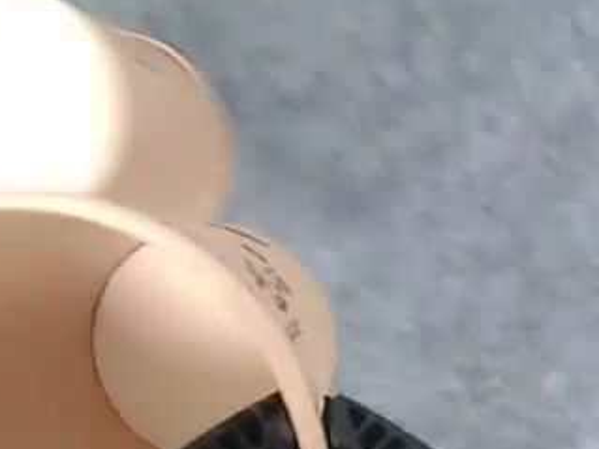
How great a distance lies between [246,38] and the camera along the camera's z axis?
279 millimetres

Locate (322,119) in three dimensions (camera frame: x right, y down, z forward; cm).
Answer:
(0.7, -3.4, 27.6)

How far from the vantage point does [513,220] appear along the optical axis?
272mm

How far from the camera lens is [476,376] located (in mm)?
270

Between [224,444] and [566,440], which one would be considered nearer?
[224,444]

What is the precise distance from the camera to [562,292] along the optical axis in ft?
0.89

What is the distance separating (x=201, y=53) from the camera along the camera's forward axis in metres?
0.28

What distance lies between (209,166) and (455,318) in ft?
0.30

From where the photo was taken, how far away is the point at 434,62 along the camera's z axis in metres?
0.27

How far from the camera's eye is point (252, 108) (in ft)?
0.91

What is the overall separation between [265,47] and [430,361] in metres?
0.11

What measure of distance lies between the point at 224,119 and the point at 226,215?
0.101ft

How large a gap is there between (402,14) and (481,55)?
0.03 meters

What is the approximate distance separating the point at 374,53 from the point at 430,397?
11.3 centimetres

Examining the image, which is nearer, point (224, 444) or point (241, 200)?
point (224, 444)

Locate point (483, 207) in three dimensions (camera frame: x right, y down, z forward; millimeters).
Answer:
(60, -6, 272)

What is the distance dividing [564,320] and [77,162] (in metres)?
0.16

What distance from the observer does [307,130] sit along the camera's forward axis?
0.28 m

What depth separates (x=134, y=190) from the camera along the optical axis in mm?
200

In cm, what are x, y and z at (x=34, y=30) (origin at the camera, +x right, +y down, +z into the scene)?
(-5.5, -4.1, 18.9)
